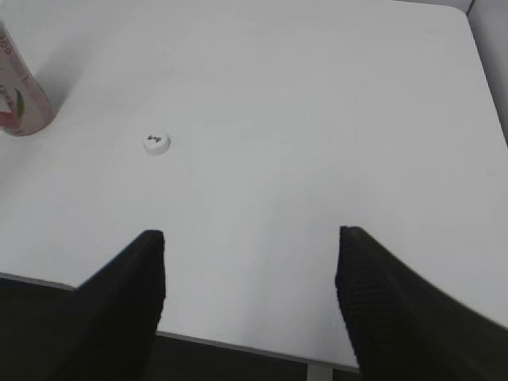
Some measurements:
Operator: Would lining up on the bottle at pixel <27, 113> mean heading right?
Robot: No
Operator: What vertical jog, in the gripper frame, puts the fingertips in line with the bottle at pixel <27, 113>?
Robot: Down 1.8 inches
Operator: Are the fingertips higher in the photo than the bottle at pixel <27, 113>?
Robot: No
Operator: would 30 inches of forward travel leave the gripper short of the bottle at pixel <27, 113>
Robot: No
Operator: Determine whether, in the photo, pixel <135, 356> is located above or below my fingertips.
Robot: Below
